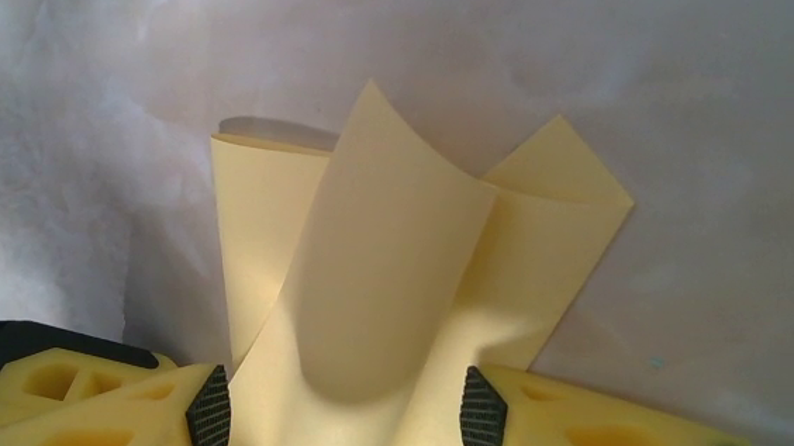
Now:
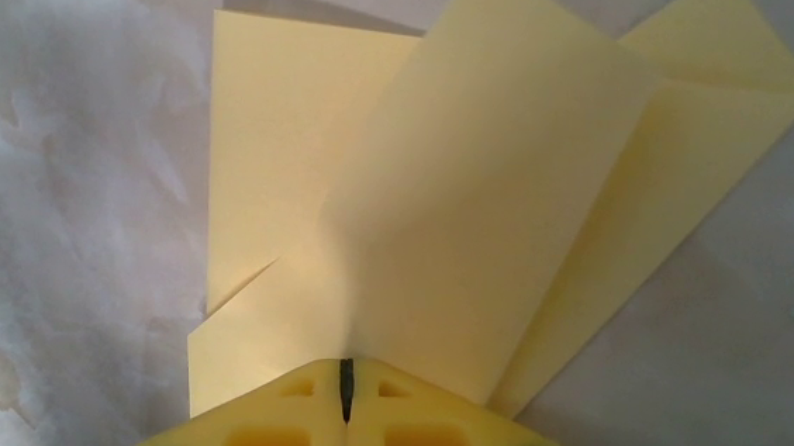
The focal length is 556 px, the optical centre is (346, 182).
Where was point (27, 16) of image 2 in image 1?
[70, 125]
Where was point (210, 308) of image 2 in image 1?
[234, 363]
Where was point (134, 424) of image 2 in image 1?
out of view
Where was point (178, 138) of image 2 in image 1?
[196, 226]
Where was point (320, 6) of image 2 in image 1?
[292, 127]
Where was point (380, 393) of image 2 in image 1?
on the gripper
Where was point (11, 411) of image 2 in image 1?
out of view
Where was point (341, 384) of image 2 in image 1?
on the gripper
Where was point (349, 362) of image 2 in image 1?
on the gripper
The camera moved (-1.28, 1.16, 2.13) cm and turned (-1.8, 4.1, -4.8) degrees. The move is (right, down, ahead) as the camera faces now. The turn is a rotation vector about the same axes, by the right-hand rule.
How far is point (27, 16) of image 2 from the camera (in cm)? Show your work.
Match in image 1: (70, 125)
Lens distortion: small
With the camera's turn undone = (70, 125) rotated by (1.8, -4.1, 4.8) degrees = (24, 79)
Parallax in y = 79 - 16 = 63 px
Pixels from centre = 79 - 182 = -103 px
Depth = (focal length * move down - pixels from centre * move ahead) / parallax = (556 * 1.16 - (-103) * 2.13) / 63 = (644.96 - (-219.39)) / 63 = 864.35 / 63 = 13.7 cm
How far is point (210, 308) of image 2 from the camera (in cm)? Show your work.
Match in image 1: (234, 363)
Lens distortion: small
With the camera's turn undone = (234, 363) rotated by (1.8, -4.1, 4.8) degrees = (179, 335)
Parallax in x = 179 - 210 = -31 px
Pixels from centre = 179 - 346 = -167 px
Depth = (focal length * move right - pixels from centre * move ahead) / parallax = (556 * (-1.28) - (-167) * 2.13) / (-31) = (-711.68 - (-355.71)) / (-31) = -355.97 / (-31) = 11.5 cm
